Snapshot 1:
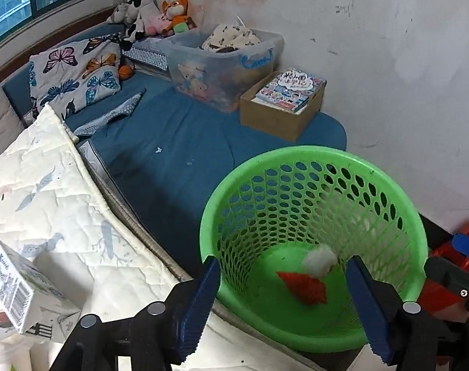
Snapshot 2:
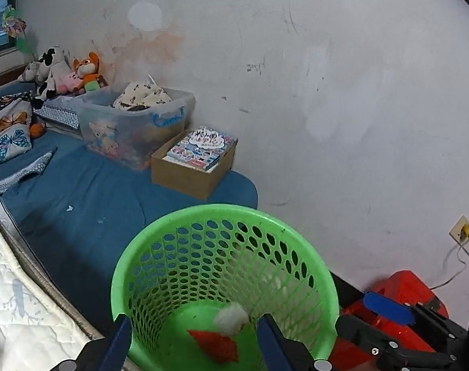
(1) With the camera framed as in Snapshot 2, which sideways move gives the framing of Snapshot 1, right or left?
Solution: left
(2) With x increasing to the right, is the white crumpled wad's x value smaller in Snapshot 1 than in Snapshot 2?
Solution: no
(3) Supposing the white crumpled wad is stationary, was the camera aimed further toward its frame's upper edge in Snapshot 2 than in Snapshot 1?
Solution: yes
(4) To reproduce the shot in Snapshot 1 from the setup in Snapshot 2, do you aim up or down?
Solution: down
